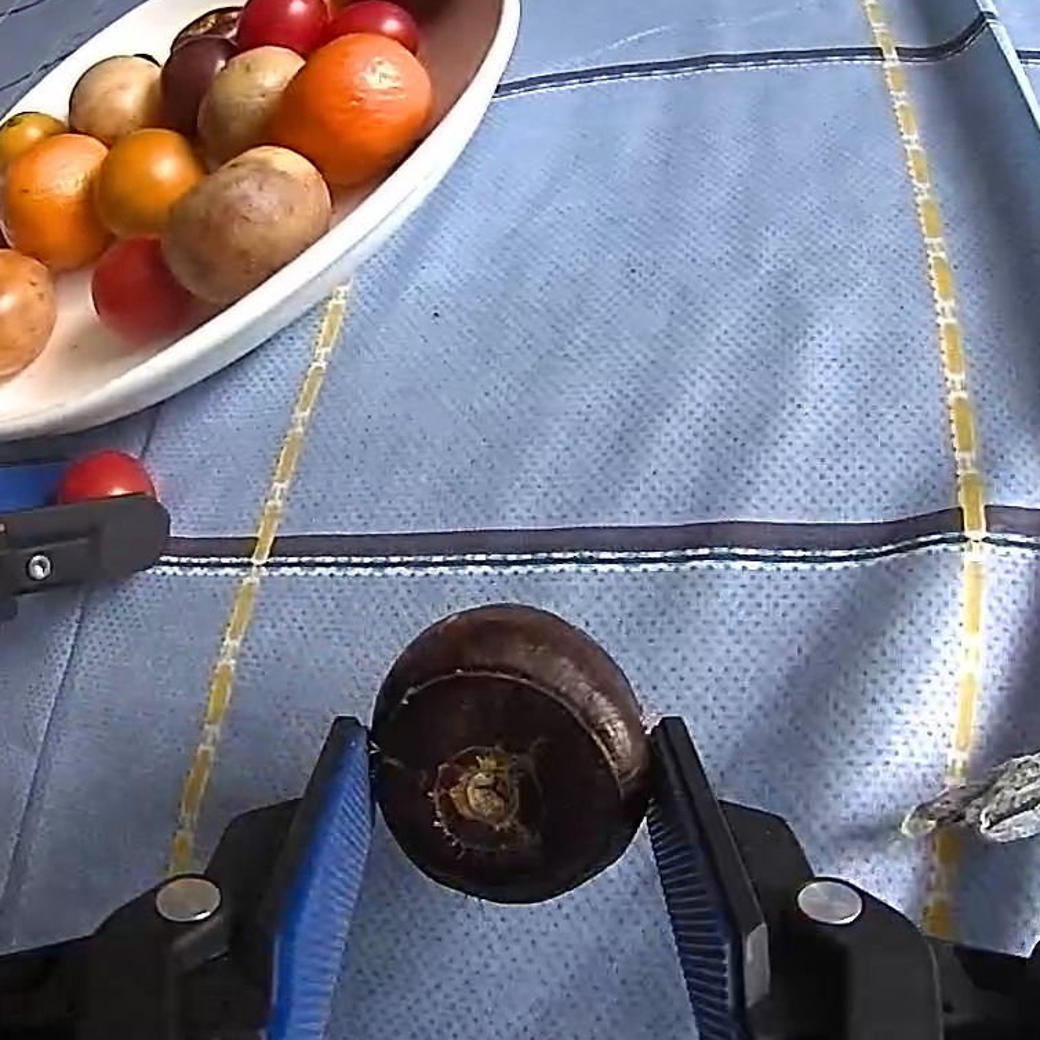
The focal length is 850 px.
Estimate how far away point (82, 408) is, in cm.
18.5
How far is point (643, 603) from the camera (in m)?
0.163
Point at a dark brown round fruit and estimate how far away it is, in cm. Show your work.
Position in the image: (504, 722)
Edges: (375, 762), (645, 746)
Apparent size = √((645 - 375)² + (762 - 746)²) = 270 px
Real size ≈ 3.7 cm
Depth = focal length · real size / apparent size = 850 · 3.7 / 270 = 11.6 cm
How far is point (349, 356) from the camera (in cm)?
21.6
